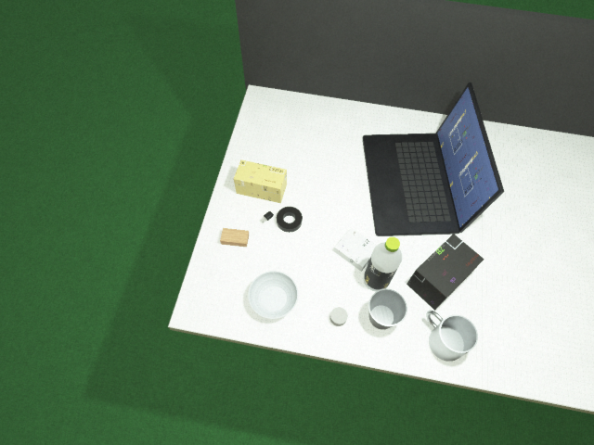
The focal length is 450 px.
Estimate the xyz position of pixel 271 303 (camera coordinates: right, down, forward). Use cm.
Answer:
(-6.2, 19.6, 109.8)

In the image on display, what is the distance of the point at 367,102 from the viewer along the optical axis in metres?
1.409

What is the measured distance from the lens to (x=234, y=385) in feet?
6.108

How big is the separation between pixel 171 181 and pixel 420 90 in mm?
1432

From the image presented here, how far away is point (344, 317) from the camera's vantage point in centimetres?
106.6

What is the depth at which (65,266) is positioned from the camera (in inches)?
82.72

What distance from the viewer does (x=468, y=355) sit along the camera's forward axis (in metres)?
1.048

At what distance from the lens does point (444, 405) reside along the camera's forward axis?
72.17 inches

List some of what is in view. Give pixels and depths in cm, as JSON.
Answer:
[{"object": "mug", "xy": [452, 335], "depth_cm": 106.6}, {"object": "cylinder", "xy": [339, 316], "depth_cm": 106.6}, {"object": "box", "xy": [355, 248], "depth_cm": 114.4}, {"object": "bottle", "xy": [382, 264], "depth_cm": 98.7}]

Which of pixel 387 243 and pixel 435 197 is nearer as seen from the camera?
pixel 387 243

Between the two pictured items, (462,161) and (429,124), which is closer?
(462,161)

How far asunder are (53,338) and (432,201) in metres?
1.676

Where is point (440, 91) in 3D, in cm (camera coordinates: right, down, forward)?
(41.5, -38.0, 131.5)

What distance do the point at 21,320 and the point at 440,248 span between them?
1.824 meters

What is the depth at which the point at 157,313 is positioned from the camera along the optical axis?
78.74 inches

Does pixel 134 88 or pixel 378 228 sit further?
pixel 134 88

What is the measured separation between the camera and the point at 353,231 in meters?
1.167

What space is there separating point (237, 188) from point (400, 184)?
448 millimetres
